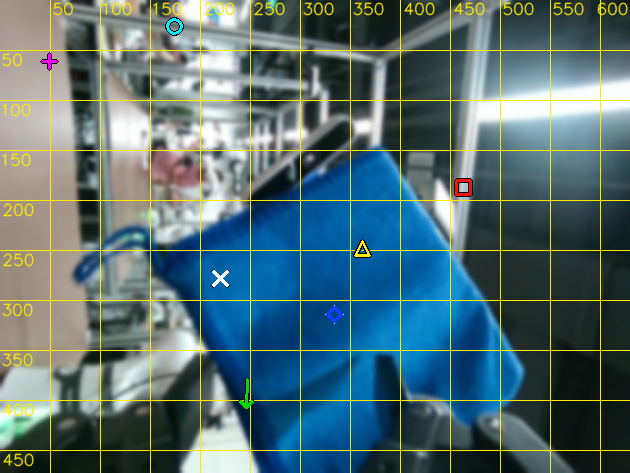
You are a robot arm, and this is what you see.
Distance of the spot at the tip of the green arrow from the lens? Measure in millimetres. Around 139 mm
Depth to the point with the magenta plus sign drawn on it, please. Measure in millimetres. Around 1150 mm
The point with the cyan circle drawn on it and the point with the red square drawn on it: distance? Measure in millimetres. Around 1071 mm
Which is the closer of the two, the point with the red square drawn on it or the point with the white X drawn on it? The point with the white X drawn on it
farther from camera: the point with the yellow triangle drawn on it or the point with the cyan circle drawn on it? The point with the cyan circle drawn on it
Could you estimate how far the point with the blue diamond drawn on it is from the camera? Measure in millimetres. Around 164 mm
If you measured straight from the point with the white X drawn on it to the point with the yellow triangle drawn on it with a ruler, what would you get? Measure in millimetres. Around 67 mm
